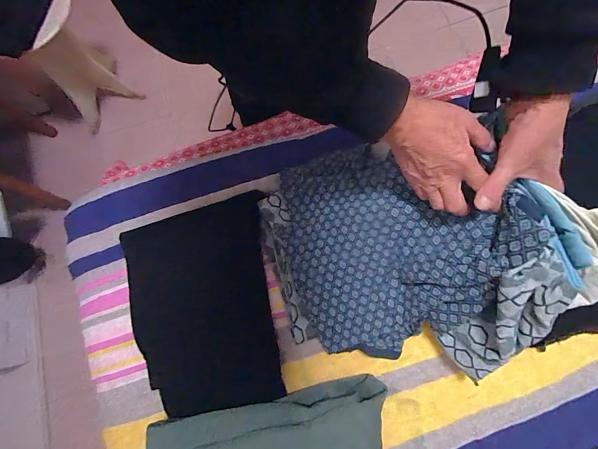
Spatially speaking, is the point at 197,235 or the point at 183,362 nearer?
the point at 183,362

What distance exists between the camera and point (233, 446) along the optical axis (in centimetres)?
46.2

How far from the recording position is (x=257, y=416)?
18.92 inches

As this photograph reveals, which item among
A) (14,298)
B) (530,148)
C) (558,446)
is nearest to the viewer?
(530,148)

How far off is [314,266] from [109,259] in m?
0.385

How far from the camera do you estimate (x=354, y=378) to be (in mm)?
495

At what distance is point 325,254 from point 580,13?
40.0 centimetres

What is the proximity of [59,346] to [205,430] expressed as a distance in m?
0.969

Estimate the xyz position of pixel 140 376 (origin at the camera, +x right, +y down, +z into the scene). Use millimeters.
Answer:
(-265, 255, 543)

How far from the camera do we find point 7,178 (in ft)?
3.479

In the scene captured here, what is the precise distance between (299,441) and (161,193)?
0.494 m

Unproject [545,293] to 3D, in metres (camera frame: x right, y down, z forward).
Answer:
(0.280, 0.077, 0.340)

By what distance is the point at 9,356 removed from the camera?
98.1 centimetres

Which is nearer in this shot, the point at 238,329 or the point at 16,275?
the point at 238,329

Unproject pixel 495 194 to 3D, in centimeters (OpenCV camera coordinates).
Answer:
(22.9, -3.5, 34.8)

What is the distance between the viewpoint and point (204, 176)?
61.0 centimetres

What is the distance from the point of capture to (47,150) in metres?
1.212

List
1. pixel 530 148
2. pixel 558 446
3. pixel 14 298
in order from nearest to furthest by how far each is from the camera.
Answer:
pixel 530 148 < pixel 558 446 < pixel 14 298

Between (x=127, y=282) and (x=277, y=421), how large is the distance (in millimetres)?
346

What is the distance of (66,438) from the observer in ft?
3.531

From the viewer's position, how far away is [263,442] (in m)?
0.465

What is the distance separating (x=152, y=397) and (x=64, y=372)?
33.58 inches

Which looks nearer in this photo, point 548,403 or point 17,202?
point 548,403
